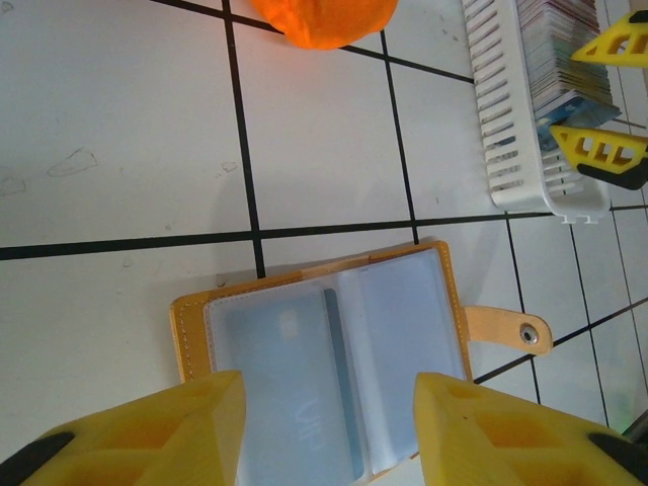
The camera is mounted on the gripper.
I need to know: is the wallet at x=324, y=365 over 30 centimetres from the camera? Answer in JSON.
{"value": false}
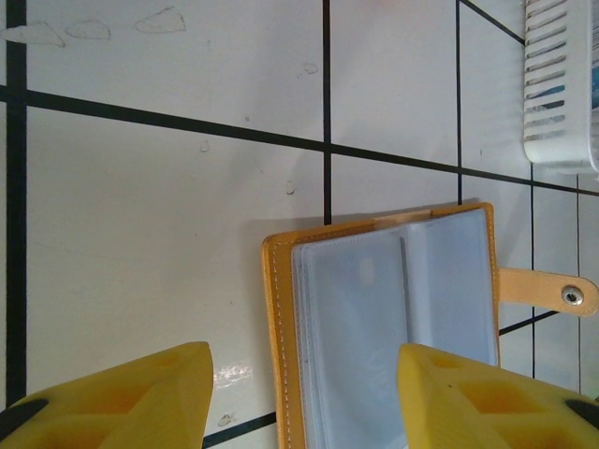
I need to know: is point x=110, y=312 over 5 centimetres from the camera? Answer in JSON.
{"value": true}
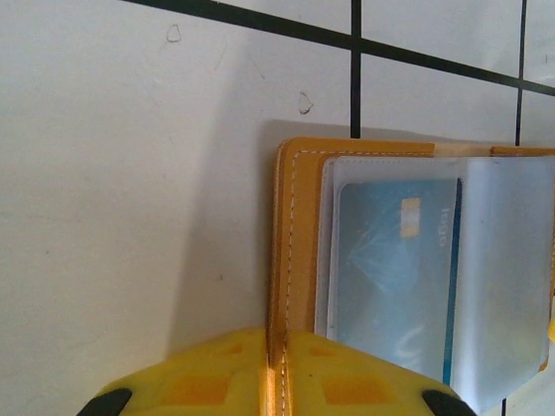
I need to know: is point x=478, y=30 over 9.3 centimetres from the camera? Answer in JSON.
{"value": true}
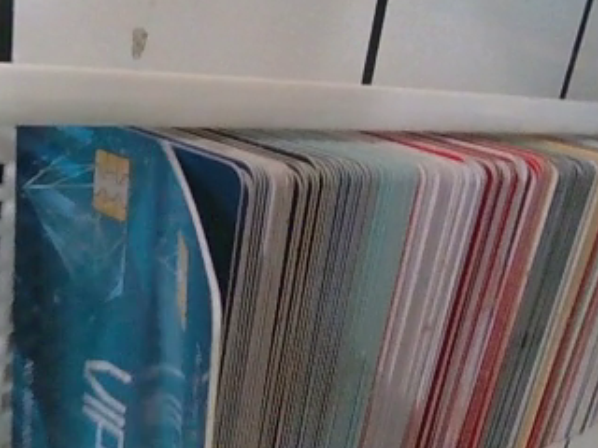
I need to know: is point x=509, y=232 over 9.2 centimetres from the camera? Answer in JSON.
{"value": true}
